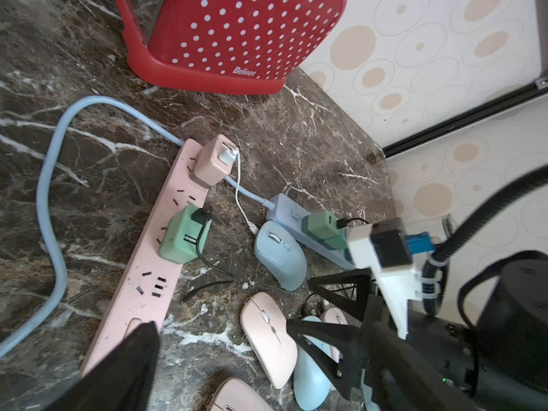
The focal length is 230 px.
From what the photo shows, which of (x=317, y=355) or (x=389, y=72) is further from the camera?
(x=389, y=72)

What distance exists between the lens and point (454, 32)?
55.1 centimetres

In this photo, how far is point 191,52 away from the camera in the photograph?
252mm

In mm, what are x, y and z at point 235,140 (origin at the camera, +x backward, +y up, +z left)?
(-356, 95, 60)

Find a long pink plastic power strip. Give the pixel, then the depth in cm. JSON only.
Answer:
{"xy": [150, 281], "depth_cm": 19.9}

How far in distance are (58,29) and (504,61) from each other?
900 mm

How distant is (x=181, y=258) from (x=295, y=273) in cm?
18.3

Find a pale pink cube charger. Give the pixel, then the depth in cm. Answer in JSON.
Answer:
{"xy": [214, 165], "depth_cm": 22.6}

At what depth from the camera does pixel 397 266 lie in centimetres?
19.8

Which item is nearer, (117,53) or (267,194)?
(117,53)

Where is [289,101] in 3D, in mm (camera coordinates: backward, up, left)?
(-494, 208, -31)

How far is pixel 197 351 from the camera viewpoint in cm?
23.9

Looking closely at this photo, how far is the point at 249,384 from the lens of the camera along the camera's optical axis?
0.272 meters

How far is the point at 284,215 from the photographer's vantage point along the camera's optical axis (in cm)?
34.9

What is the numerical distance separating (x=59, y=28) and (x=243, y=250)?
11.85 inches

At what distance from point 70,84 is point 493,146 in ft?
3.190

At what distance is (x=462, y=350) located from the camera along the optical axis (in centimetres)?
20.0

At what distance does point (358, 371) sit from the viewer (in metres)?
0.201

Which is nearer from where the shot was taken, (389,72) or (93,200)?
(93,200)

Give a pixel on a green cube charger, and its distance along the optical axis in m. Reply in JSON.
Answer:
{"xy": [183, 237], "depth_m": 0.183}
